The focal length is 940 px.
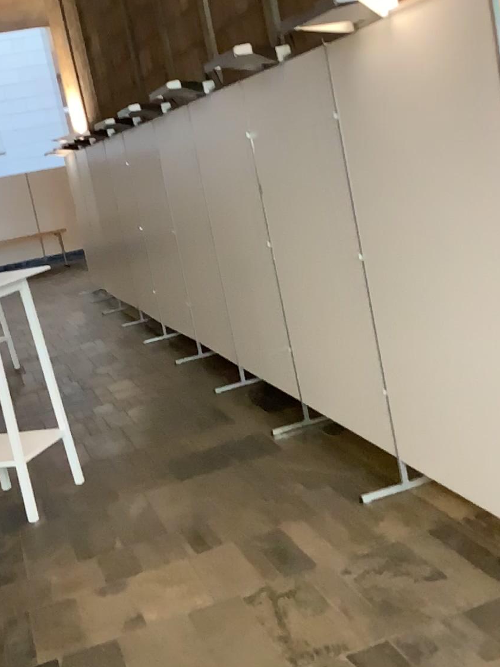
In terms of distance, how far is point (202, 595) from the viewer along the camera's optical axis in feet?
11.6

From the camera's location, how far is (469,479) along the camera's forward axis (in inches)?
139

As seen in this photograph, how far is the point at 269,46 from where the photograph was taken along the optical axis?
13.5ft

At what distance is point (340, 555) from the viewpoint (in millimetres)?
3640

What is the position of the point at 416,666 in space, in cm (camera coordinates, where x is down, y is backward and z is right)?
(97, -281, 49)

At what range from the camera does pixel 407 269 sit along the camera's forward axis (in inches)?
139

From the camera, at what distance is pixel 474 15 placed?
284 centimetres

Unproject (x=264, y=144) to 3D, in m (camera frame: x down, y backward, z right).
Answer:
(-0.95, -4.70, 0.07)

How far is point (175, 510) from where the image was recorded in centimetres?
444

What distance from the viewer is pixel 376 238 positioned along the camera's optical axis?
3722 millimetres

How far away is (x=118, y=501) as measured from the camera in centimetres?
468

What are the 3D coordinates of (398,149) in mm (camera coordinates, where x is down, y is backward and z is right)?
(-665, -3349, 536)
